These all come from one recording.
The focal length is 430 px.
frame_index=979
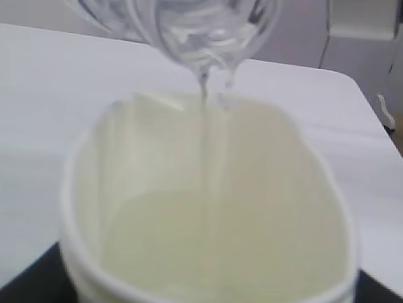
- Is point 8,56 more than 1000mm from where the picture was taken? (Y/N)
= N
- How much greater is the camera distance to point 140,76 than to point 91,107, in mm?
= 70
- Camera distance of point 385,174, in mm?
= 332
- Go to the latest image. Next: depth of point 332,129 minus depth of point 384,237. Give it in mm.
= 114
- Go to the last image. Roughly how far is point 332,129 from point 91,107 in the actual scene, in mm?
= 211
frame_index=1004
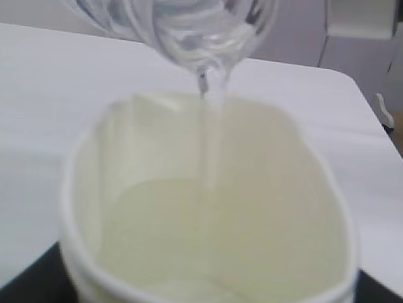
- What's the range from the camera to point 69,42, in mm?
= 488
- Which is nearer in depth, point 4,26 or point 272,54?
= point 4,26
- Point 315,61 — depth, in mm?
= 1491
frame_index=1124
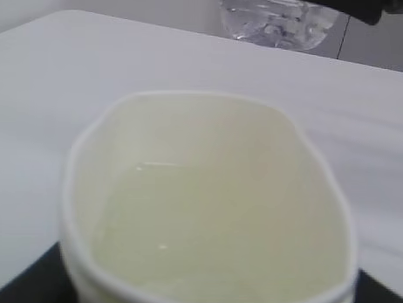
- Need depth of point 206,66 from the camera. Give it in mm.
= 479
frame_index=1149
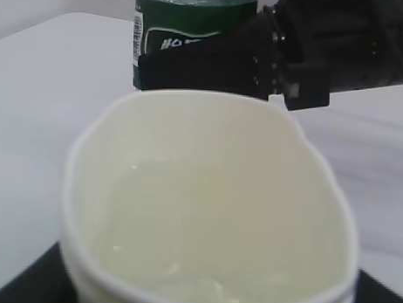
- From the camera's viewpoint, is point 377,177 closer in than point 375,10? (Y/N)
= N
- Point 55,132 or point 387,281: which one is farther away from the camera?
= point 55,132
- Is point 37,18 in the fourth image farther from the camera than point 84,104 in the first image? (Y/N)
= Y
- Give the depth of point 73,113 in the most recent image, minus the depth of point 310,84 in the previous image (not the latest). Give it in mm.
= -99
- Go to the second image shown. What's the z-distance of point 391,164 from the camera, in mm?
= 344
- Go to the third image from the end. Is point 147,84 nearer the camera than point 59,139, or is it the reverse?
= point 59,139
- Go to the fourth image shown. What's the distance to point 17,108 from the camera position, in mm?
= 368
